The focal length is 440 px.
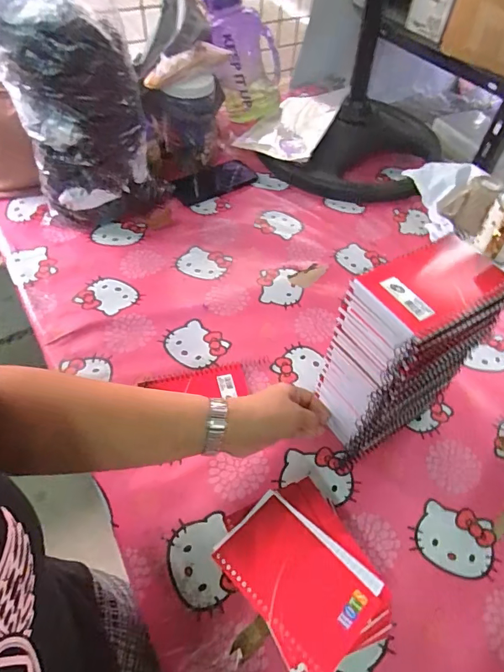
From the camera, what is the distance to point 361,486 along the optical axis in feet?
1.596

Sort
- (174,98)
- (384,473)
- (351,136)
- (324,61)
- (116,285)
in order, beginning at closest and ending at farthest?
(384,473) < (116,285) < (174,98) < (351,136) < (324,61)

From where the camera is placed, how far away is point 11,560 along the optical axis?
0.239 m

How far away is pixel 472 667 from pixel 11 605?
39.3cm

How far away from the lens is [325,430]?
523 mm

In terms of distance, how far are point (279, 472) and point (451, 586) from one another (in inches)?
8.14

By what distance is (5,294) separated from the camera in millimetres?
1048

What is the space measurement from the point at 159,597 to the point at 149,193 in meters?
0.631

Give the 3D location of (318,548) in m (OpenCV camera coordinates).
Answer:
(0.061, 0.195, 0.399)

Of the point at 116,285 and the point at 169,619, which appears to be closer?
the point at 169,619

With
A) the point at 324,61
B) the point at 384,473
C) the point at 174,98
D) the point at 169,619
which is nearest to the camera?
the point at 169,619

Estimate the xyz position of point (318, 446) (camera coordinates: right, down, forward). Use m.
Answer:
(0.080, 0.133, 0.521)

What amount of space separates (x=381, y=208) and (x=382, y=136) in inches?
7.46

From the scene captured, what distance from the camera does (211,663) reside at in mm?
387

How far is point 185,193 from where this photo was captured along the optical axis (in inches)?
32.35

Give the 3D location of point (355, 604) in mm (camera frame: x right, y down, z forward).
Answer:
(89, 229, 369)

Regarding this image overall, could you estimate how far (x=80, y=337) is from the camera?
61.1cm

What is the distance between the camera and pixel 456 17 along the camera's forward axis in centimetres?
86.3

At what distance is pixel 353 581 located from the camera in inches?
14.97

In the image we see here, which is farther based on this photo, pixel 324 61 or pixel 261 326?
pixel 324 61

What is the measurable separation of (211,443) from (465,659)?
30.6 cm

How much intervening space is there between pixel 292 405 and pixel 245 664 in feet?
0.763

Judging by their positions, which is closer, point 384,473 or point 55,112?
point 384,473
